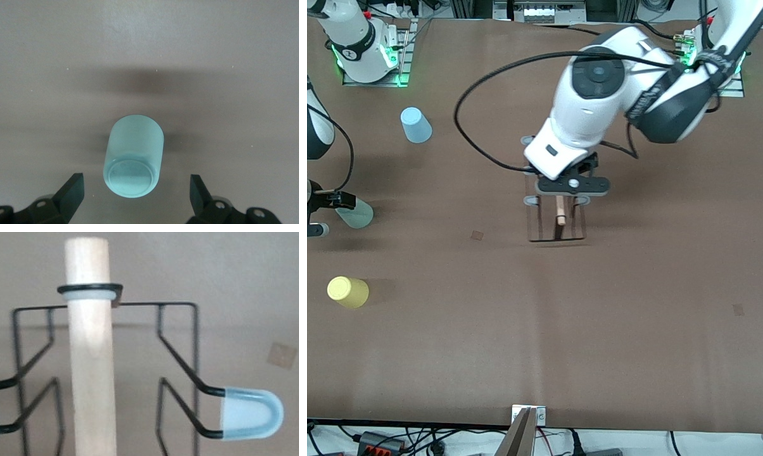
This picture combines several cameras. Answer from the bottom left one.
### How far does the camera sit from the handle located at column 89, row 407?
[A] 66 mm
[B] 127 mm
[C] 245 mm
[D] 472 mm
B

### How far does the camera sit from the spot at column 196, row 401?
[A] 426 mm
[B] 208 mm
A

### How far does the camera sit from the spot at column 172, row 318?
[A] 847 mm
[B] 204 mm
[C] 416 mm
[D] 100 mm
C

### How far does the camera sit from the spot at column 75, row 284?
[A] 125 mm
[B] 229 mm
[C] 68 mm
A

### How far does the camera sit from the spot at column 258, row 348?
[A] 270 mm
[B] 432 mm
B

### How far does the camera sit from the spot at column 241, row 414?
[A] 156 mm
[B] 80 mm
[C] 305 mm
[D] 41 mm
A

